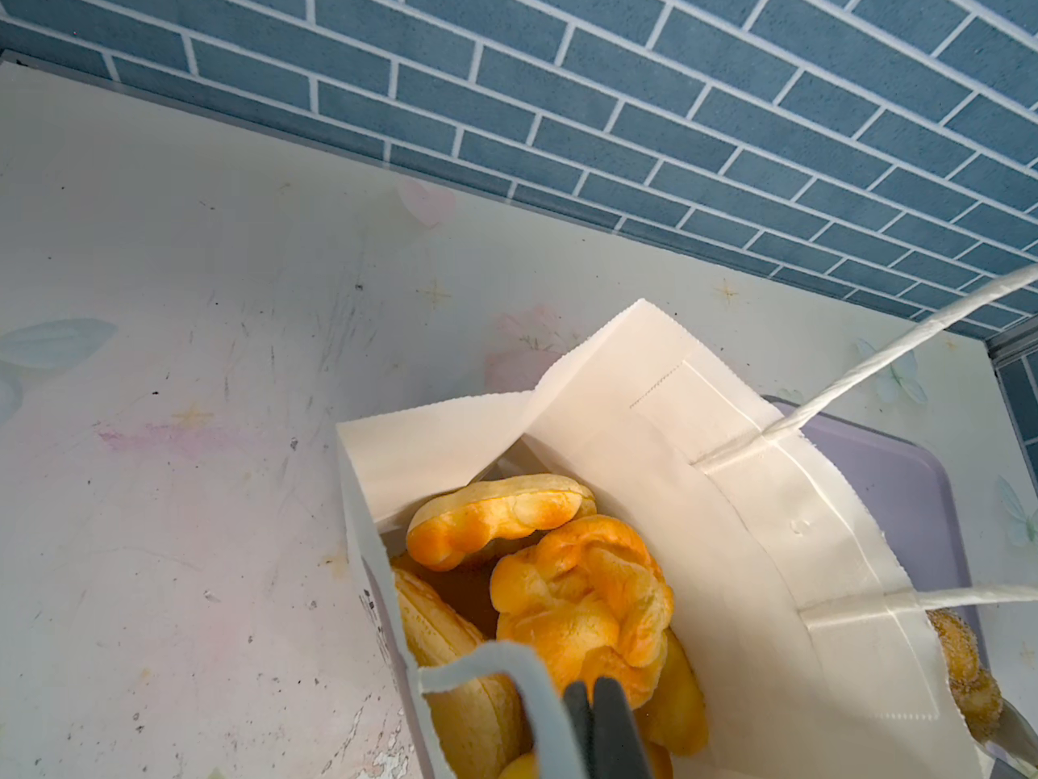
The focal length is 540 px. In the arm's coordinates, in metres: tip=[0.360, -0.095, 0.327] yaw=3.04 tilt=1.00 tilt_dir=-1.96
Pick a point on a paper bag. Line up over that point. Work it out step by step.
Paper bag: pixel (628, 416)
Spot straight below the gripper: (388, 689)
Offset right in the image ≈ 0.056 m
Offset up in the image ≈ 0.093 m
Image right, in the arm's axes = (cos(yaw), sin(yaw)) = (cos(3.04), sin(3.04)) = (-0.995, 0.101)
Image up, in the arm's axes = (-sin(yaw), cos(yaw)) = (-0.101, -0.995)
Move = offset right × image right + offset up × image up = 0.056 × (-0.995, 0.101) + 0.093 × (-0.101, -0.995) = (-0.065, -0.087) m
Target = tip + move = (0.360, -0.095) + (-0.065, -0.087) = (0.295, -0.182) m
Length of the move = √((-0.065)² + (-0.087)²) = 0.109 m
Already lined up (within 0.02 m)? 0.109 ≥ 0.02, so no
